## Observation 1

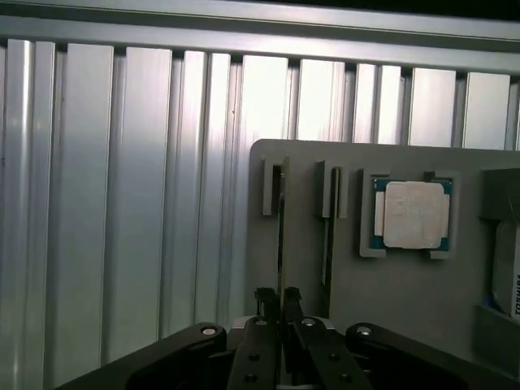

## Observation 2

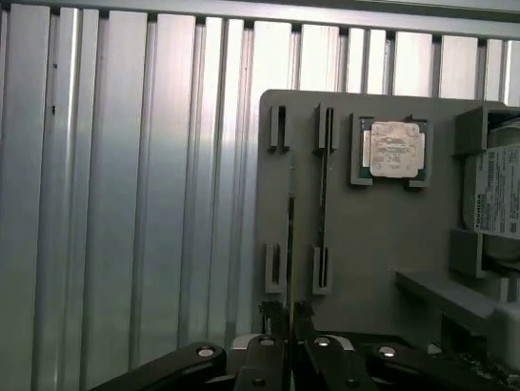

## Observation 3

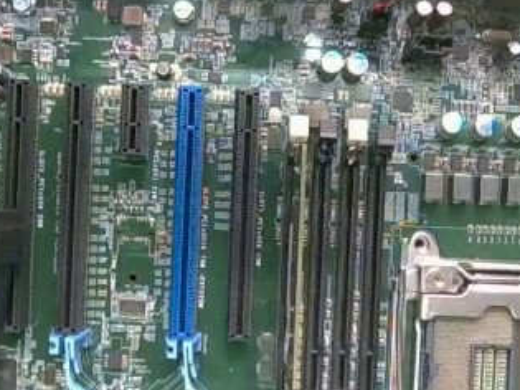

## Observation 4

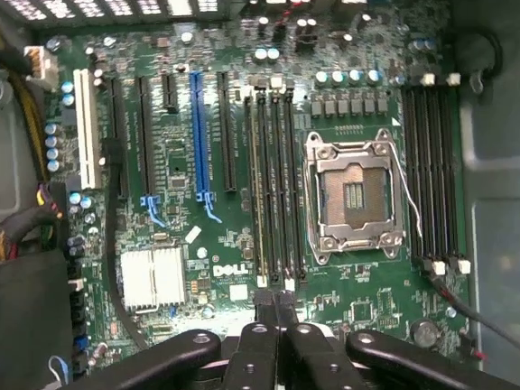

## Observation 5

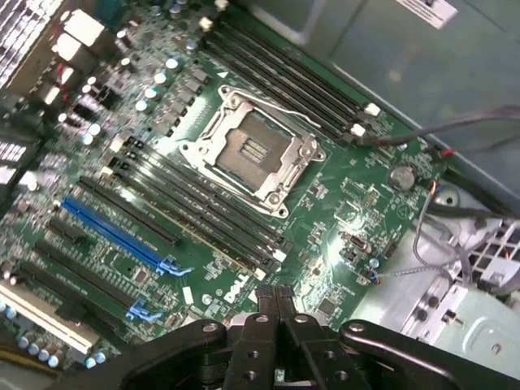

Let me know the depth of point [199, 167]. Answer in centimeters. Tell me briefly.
It's 25.8 centimeters away.

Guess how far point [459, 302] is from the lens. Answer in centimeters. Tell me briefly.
18.8 centimeters or so.

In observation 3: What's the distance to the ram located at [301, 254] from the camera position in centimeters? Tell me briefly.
Estimated at 24.1 centimeters.

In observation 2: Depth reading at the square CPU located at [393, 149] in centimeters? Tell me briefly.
I'd say 29.1 centimeters.

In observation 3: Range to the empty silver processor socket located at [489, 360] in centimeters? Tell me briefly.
I'd estimate 24.1 centimeters.

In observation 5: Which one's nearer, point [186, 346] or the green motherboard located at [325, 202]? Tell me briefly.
Point [186, 346], I think.

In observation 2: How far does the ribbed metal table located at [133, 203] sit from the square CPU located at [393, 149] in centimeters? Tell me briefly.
Looks like 21.3 centimeters.

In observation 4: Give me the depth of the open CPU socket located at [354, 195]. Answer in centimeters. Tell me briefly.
Somewhere near 27.9 centimeters.

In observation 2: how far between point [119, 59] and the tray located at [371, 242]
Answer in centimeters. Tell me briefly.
About 25.5 centimeters, straight-line.

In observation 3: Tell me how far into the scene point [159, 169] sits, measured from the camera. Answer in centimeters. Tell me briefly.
24.4 centimeters.

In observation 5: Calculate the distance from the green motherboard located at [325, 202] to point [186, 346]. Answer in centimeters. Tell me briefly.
It comes to 19.4 centimeters.

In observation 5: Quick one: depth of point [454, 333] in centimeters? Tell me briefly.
About 18.8 centimeters.

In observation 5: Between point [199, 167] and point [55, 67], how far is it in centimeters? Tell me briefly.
Around 13.0 centimeters.

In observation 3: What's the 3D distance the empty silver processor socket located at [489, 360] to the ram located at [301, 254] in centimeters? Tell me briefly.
It's about 8.2 centimeters.

